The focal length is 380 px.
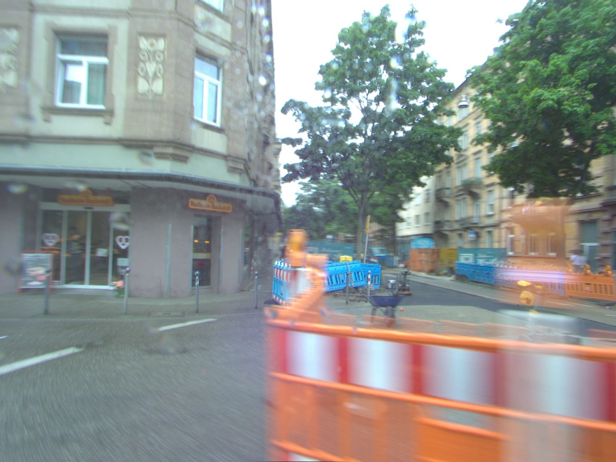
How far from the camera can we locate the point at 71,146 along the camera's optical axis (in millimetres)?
10513

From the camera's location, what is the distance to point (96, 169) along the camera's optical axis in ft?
34.5

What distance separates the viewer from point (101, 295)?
10.00m

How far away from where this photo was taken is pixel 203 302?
10046mm

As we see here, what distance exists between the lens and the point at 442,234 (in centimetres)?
4403

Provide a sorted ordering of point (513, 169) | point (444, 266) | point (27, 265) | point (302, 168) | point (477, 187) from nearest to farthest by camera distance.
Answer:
point (27, 265) < point (302, 168) < point (513, 169) < point (444, 266) < point (477, 187)

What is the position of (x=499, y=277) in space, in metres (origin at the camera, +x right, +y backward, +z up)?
(10.18, -20.27, -2.35)

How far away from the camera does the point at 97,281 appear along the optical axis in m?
12.8

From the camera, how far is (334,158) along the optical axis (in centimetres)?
1609

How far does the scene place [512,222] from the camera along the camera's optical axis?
30940 mm

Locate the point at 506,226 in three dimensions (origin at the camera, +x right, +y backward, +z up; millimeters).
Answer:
(16464, -31686, 336)

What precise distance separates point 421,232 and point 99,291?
45.8 metres

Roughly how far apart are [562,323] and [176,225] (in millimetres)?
10245

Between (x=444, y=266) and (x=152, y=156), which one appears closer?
(x=152, y=156)

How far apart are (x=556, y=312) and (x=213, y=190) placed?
405 inches

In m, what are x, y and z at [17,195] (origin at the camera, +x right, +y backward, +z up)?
(-7.97, -10.24, 0.94)

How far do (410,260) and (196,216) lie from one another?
27671 mm

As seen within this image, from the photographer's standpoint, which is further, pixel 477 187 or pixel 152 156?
pixel 477 187

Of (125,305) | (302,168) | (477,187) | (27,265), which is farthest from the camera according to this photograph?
(477,187)

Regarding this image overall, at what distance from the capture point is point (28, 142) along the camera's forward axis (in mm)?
10467

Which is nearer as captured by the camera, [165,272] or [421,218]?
[165,272]

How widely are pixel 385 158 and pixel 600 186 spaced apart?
13.4 metres

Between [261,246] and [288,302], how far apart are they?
574 inches
